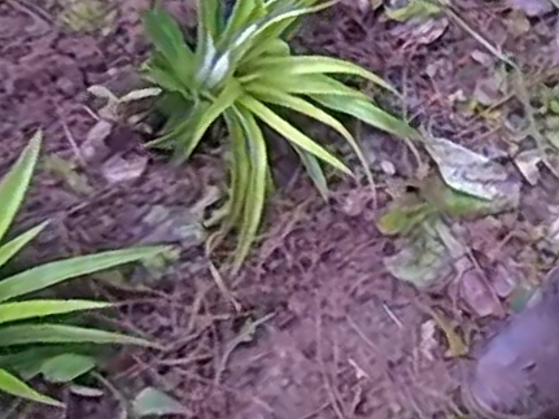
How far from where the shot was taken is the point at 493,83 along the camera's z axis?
3.801ft

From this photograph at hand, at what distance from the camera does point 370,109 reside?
3.680 feet

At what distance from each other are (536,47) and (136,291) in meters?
0.65

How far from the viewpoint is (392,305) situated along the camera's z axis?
1000mm

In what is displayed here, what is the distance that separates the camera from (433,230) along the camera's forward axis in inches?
40.80

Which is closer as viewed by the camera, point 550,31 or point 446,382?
point 446,382

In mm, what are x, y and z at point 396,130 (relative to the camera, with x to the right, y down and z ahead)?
(158, -107, 1129)

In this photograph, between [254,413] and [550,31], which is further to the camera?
[550,31]

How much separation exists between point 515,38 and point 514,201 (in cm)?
26.6

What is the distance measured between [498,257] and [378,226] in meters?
0.15

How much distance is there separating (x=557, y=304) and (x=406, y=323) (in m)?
0.20

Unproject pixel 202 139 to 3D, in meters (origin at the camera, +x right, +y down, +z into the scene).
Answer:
(-0.088, -0.086, 1.056)

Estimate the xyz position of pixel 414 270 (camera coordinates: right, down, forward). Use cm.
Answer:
(16.3, 7.3, 101.1)

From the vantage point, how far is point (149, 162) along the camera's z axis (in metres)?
1.10

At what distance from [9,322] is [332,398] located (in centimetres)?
34.1

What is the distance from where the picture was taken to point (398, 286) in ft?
3.30

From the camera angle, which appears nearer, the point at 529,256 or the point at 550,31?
the point at 529,256

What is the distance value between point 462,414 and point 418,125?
1.321ft

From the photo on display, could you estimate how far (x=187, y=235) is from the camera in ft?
3.29

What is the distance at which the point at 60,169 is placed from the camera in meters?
1.05

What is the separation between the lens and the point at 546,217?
108.4 centimetres
